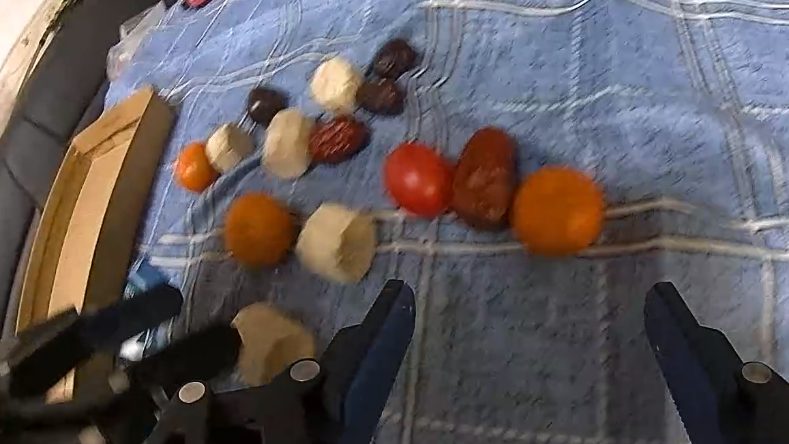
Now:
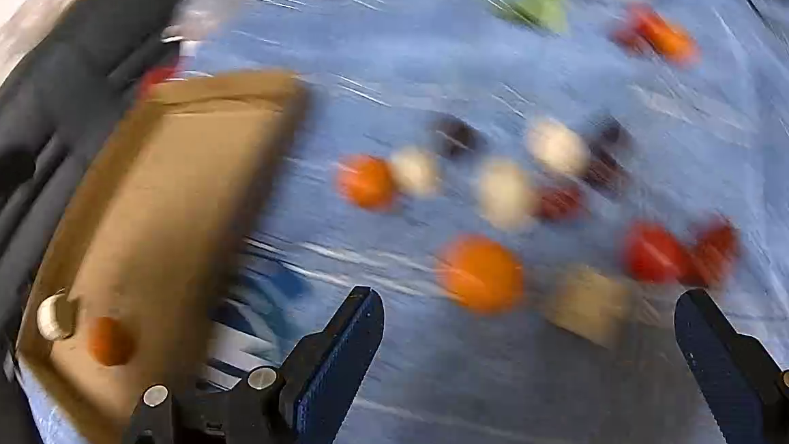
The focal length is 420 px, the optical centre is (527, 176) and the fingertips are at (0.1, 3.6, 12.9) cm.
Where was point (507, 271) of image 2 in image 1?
[279, 223]
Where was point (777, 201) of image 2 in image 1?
[607, 74]
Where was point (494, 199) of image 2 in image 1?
[274, 154]
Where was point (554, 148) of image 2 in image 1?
[332, 84]
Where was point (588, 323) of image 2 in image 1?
[319, 262]
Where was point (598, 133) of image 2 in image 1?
[376, 54]
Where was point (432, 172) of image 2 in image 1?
[241, 143]
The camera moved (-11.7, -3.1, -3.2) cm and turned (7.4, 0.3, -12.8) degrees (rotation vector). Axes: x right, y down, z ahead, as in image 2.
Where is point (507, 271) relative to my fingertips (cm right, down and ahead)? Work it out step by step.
Match in image 1: (279, 223)
Lens distortion: too large to triangulate
Depth ≈ 19.7 cm
Right of the camera = (x - centre x) · depth / focal length = (507 - 527) · 19.7 / 420 = -0.9 cm
Down from the camera = (y - centre y) · depth / focal length = (271 - 176) · 19.7 / 420 = 4.5 cm
Offset = (right, down, depth) - fingertips = (-0.9, 4.5, 19.7) - (0.1, 3.6, 12.9) = (-1.0, 0.9, 6.8) cm
Would the fingertips close on that exact spot? no
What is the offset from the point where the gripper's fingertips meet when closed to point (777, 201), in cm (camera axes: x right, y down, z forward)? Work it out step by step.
Match in image 1: (607, 74)
Lens distortion: too large to triangulate
Depth ≈ 23.1 cm
Right of the camera ≈ 15.8 cm
Down from the camera ≈ 1.6 cm
Offset = (right, down, depth) - fingertips = (15.8, 1.6, 23.1) - (0.1, 3.6, 12.9) = (15.7, -2.0, 10.2) cm
Would the fingertips close on that exact spot? no
